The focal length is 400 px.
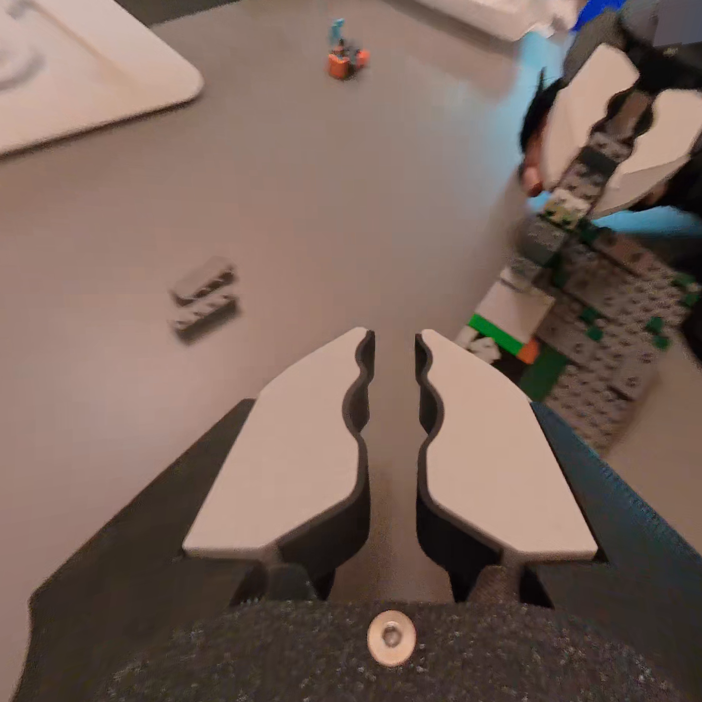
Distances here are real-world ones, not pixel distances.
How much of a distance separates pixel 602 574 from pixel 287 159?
0.940 feet

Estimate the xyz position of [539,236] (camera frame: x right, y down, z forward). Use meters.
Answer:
(0.089, -0.053, 0.178)

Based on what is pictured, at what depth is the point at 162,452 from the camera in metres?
0.174

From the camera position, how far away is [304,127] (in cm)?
29.8

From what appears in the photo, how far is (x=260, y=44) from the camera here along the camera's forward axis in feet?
1.109

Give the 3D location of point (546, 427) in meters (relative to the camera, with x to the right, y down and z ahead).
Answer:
(0.043, 0.017, 0.083)

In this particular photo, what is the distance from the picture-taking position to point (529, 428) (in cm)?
8.3

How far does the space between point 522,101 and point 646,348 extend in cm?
32.2

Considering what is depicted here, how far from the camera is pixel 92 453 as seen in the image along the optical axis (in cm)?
17.0

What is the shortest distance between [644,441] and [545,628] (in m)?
0.232

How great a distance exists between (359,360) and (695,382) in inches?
10.93

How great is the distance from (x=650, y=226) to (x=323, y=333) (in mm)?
327

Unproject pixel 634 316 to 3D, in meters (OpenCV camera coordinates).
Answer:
(0.153, -0.018, 0.198)

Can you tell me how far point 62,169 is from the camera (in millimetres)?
236

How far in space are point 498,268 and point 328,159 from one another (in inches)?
5.57

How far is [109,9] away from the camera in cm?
30.9

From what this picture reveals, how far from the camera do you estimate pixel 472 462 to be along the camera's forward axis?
0.075 metres

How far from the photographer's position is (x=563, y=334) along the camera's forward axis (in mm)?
200
